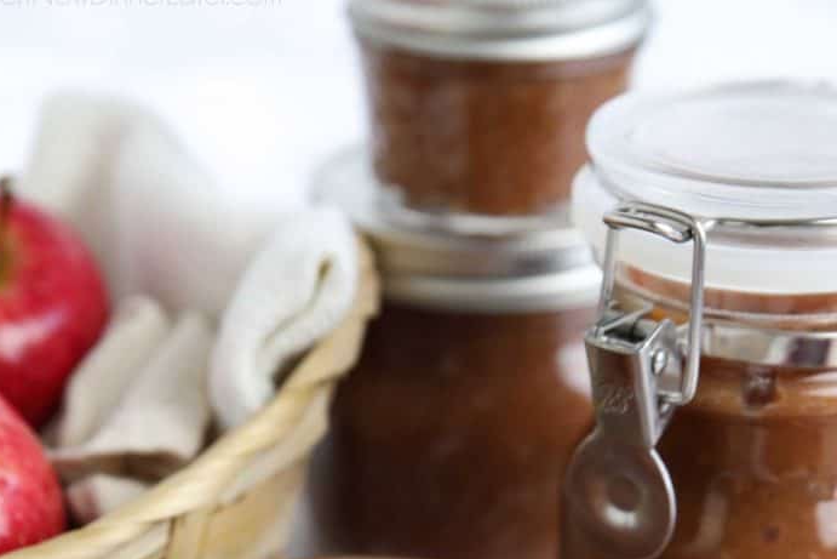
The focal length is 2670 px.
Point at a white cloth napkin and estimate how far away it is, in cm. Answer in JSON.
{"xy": [172, 294], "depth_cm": 66.8}
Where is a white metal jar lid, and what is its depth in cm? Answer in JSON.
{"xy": [462, 247], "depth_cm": 64.0}
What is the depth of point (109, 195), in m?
0.691
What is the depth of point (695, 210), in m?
0.527
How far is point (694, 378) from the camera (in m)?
0.526
